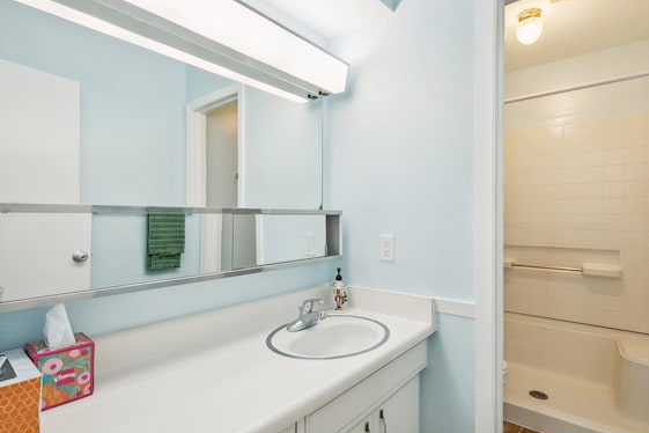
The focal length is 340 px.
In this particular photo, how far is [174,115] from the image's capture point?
3.52ft

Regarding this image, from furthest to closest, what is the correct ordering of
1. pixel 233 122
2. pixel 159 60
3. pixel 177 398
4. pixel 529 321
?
pixel 529 321 → pixel 233 122 → pixel 159 60 → pixel 177 398

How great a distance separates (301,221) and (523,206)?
2.05 meters

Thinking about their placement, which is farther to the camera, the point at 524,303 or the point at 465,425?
the point at 524,303

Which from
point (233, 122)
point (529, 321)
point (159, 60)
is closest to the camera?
point (159, 60)

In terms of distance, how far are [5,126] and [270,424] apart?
34.5 inches

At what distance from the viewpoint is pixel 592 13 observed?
6.24ft

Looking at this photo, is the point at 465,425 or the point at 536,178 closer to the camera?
the point at 465,425

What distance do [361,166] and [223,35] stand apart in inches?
29.7

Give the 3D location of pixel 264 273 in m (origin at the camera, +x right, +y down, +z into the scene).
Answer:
(-0.24, 0.23, 1.38)

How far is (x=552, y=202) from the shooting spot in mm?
2529

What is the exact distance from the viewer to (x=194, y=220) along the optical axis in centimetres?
110

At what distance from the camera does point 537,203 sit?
2599 mm

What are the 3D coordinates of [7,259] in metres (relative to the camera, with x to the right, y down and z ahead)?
(-0.70, 0.10, 0.77)

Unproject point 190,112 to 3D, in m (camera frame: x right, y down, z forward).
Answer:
(-0.44, -0.34, 1.12)

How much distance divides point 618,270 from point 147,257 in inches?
111

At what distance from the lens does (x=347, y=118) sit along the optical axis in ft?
5.21

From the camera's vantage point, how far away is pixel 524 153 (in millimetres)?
2650

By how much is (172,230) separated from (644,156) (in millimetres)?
2859

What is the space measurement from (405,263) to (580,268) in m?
1.84

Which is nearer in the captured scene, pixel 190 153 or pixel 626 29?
pixel 190 153

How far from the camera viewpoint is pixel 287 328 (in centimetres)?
130

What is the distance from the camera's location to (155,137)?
1.03 meters
